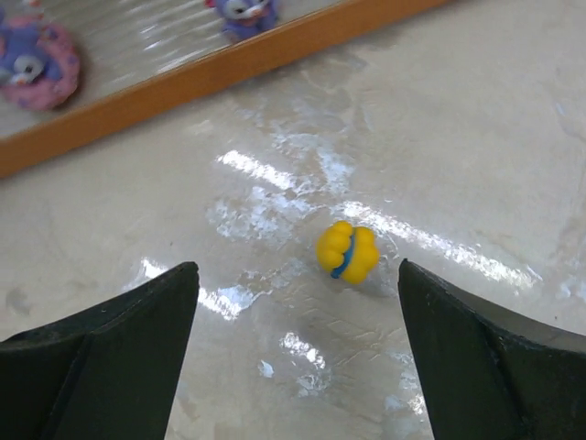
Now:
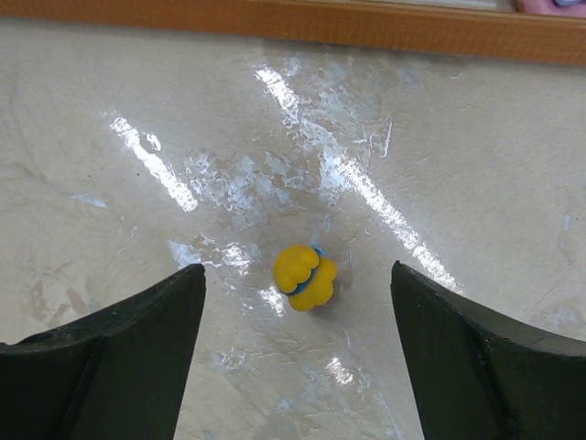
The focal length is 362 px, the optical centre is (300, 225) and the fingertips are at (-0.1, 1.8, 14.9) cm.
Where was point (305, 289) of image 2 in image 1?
[351, 259]
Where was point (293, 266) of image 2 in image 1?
[333, 238]
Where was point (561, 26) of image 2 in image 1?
out of view
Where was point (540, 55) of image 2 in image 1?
out of view
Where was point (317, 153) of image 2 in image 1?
[312, 156]
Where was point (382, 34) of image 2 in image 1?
[319, 37]
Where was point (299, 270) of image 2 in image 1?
[341, 240]
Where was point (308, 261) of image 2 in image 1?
[345, 230]
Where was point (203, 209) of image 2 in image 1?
[237, 248]
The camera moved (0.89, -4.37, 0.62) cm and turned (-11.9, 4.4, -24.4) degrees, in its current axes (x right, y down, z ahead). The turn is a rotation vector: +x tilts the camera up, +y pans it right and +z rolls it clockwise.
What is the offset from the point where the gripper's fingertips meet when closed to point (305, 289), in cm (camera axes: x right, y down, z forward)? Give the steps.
In image 1: (351, 259)
Lens distortion: small
Without the rotation = (351, 259) rotated by (11.9, -4.4, 24.4) degrees = (321, 198)
Disparity in y = 198 − 289 = -91 px
Pixels from centre = 198 − 225 = -27 px
Depth = (focal length × move down − pixels from centre × move ahead) / disparity = (362 × (-4.37) − (-27) × 0.62) / (-91) = (-1581.94 − (-16.74)) / (-91) = -1565.2 / (-91) = 17.2 cm
Right of the camera = (x − centre x) × depth / focal length = (305 − 300) × 17.2 / 362 = 0.2 cm
Down from the camera = (y − centre y) × depth / focal length = (289 − 225) × 17.2 / 362 = 3.0 cm
From the fingertips = (right, down, depth) − fingertips = (0.2, 3.0, 17.2) − (-0.1, 1.8, 14.9) = (0.3, 1.2, 2.3) cm
Between the fingers? no
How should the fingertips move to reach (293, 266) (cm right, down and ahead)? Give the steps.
In image 1: (333, 238)
Lens distortion: small
Without the rotation = (333, 238) rotated by (11.9, -4.4, 24.4) degrees = (314, 171)
Disparity in y = 171 − 266 = -95 px
Pixels from centre = 171 − 225 = -54 px
Depth = (focal length × move down − pixels from centre × move ahead) / disparity = (362 × (-4.37) − (-54) × 0.62) / (-95) = (-1581.94 − (-33.48)) / (-95) = -1548.46 / (-95) = 16.3 cm
Right of the camera = (x − centre x) × depth / focal length = (293 − 300) × 16.3 / 362 = -0.3 cm
Down from the camera = (y − centre y) × depth / focal length = (266 − 225) × 16.3 / 362 = 1.8 cm
From the fingertips = (right, down, depth) − fingertips = (-0.3, 1.8, 16.3) − (-0.1, 1.8, 14.9) = (-0.2, 0.0, 1.4) cm
Between the fingers? maybe
